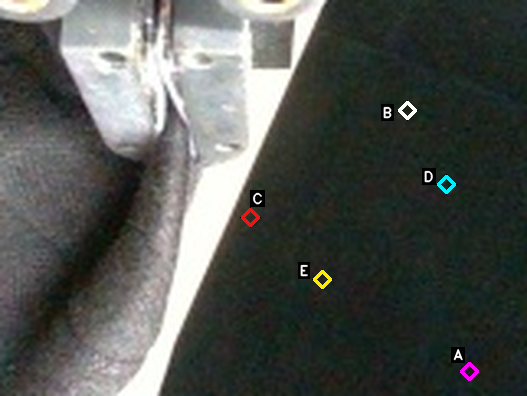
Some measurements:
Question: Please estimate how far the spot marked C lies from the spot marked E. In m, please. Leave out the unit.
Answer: 0.21

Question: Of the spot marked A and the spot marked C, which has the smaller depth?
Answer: spot marked A

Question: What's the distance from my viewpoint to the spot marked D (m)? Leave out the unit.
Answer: 1.30

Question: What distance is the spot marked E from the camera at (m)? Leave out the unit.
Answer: 1.40

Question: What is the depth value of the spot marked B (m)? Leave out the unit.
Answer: 1.36

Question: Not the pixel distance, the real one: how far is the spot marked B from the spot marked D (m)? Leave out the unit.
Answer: 0.17

